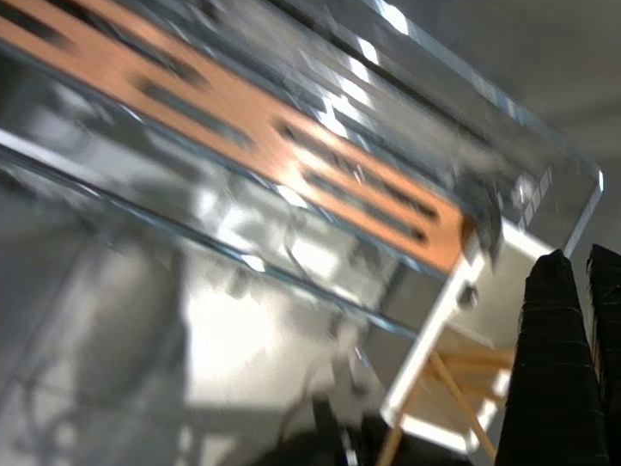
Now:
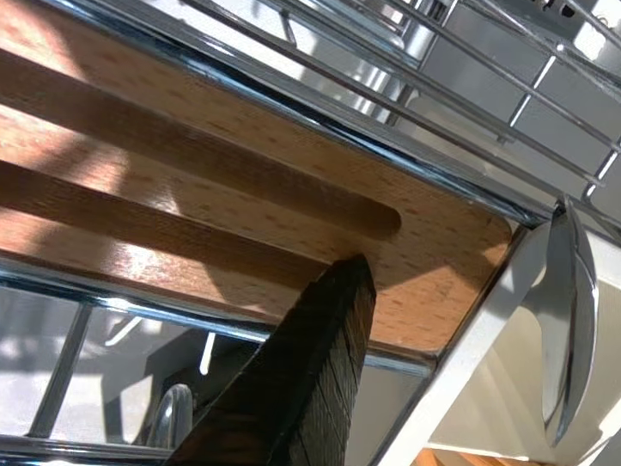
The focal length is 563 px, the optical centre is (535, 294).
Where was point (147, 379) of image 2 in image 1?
out of view
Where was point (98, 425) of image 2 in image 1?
out of view
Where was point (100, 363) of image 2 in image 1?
out of view
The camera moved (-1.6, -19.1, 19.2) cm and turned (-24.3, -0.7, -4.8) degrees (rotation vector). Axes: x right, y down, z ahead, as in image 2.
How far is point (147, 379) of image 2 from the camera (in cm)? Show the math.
In image 1: out of view, so can't triangulate
Depth by eye: about 74.8 cm
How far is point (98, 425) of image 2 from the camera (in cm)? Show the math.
In image 1: out of view, so can't triangulate
Depth by eye: about 75.7 cm
